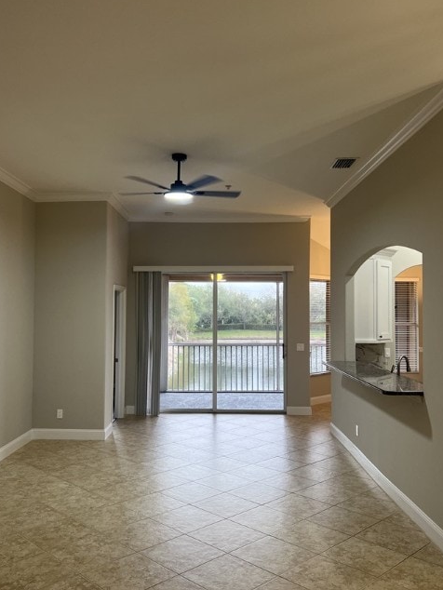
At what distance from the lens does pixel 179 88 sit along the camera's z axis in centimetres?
321

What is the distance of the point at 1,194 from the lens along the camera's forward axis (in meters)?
5.16

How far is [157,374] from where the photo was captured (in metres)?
7.59

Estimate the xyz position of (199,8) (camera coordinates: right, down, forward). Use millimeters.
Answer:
(-105, -1374, 2345)

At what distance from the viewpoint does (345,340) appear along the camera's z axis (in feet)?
19.3

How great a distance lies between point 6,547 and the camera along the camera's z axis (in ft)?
10.9

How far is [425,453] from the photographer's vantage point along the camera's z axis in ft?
11.7

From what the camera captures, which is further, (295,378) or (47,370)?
(295,378)

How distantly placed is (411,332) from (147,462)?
5758 mm

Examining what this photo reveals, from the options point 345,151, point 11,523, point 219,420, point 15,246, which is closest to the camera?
point 11,523

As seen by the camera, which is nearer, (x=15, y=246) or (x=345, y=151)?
(x=345, y=151)

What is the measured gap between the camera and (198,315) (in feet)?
26.2

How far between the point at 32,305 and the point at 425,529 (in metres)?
4.82

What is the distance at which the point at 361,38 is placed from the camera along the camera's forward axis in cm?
261

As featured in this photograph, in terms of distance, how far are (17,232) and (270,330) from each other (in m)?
4.21

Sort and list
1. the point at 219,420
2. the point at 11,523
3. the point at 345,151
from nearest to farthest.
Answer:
the point at 11,523 → the point at 345,151 → the point at 219,420

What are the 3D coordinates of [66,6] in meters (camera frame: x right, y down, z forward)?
(-0.74, -1.38, 2.34)

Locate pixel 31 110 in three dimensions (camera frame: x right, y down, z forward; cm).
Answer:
(-139, -135, 357)

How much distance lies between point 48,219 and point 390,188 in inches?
161

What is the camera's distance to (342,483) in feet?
15.3

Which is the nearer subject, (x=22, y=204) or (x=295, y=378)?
(x=22, y=204)

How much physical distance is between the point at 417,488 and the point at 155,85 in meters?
3.44

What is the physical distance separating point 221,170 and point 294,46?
244 cm
